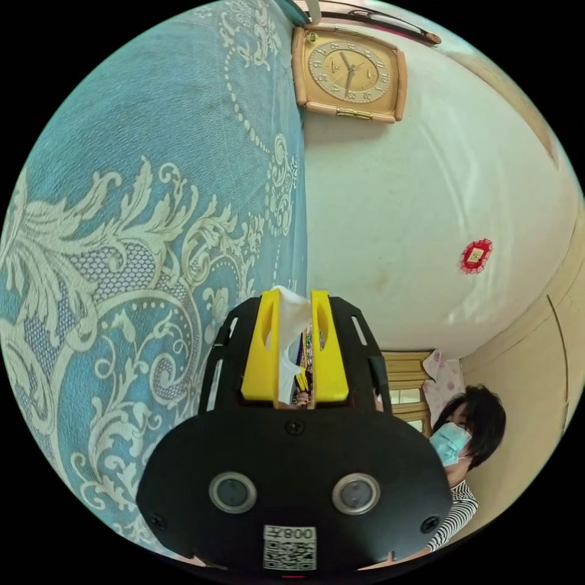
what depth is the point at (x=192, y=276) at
0.147 m.

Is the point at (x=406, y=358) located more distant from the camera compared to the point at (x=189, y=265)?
Yep.

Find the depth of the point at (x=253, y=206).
0.261 m.

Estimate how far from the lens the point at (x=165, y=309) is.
0.116 m.

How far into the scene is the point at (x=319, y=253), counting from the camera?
1.095 m.

